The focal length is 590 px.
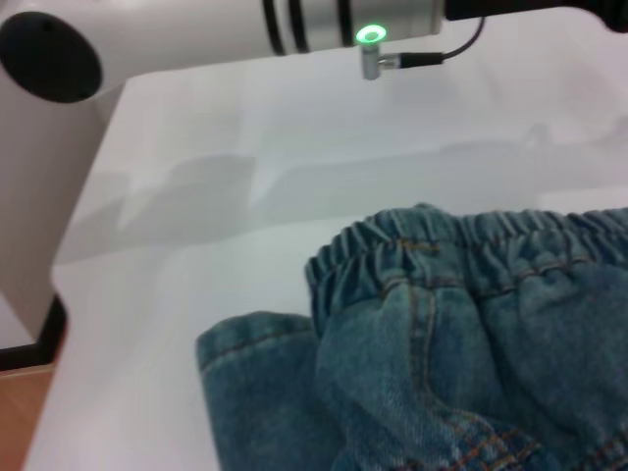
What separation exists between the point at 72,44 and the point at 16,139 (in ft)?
3.322

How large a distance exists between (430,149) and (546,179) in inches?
2.92

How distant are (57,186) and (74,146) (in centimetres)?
15.1

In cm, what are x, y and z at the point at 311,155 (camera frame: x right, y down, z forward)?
(-0.6, -5.4, 39.6)

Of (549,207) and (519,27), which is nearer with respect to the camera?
(549,207)

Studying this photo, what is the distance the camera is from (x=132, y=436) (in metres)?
0.252

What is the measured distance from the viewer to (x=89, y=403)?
0.268m

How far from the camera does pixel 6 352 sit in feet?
3.805

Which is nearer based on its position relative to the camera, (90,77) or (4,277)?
(90,77)

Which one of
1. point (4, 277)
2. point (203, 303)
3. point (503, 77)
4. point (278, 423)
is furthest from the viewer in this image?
point (4, 277)

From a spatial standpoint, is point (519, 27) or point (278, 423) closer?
point (278, 423)

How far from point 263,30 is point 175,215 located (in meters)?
0.133

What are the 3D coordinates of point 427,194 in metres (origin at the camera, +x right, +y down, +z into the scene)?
(0.063, -0.025, 0.348)

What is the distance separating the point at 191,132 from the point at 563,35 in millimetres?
302

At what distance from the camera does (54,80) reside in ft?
0.957

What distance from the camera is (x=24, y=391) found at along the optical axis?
3.696ft

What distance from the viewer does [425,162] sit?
0.372 meters

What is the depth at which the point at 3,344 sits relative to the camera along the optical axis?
3.791ft

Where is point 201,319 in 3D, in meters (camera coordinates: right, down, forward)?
(-0.059, 0.041, 0.297)

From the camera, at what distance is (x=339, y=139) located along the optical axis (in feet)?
1.330

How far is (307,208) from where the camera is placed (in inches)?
13.93

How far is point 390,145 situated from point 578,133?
116 millimetres

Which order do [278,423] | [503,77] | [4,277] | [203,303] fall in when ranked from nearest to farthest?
[278,423] < [203,303] < [503,77] < [4,277]
